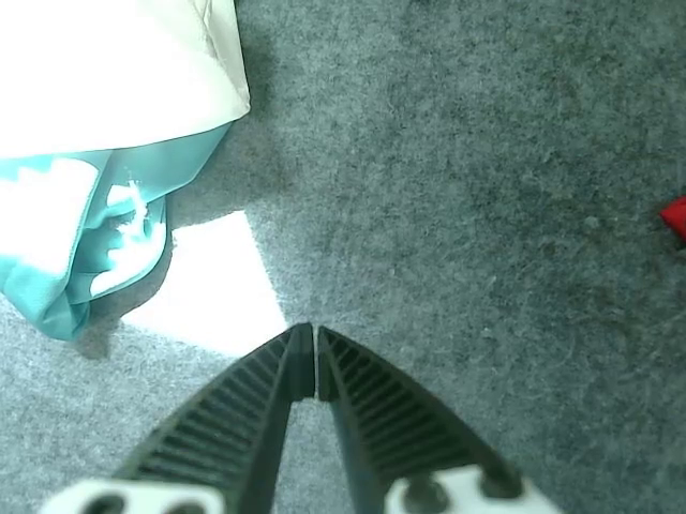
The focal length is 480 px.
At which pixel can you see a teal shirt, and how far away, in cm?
(65, 268), 23.7 cm

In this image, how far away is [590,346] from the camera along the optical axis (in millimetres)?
262

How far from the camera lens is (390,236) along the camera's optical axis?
266mm

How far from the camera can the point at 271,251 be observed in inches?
10.61

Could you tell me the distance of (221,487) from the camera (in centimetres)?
7.7

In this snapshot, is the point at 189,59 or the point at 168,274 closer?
the point at 189,59

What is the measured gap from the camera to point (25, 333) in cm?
27.9

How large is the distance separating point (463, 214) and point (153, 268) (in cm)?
17.5

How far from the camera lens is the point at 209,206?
0.889ft

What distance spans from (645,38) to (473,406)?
217 mm

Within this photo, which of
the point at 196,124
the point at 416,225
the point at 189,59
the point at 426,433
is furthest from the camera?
the point at 416,225

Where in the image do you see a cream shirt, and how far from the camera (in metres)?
(108, 65), 0.199 metres

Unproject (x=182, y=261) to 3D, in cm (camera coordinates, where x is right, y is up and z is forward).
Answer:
(-8.9, -0.2, 27.3)

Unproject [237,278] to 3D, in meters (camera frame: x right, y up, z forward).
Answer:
(-0.058, -0.012, 0.271)

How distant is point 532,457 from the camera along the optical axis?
0.266m

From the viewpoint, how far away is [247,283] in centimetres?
27.1

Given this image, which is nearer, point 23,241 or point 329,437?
point 23,241

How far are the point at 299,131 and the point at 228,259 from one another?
8.1 centimetres

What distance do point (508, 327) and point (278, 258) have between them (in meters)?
0.132
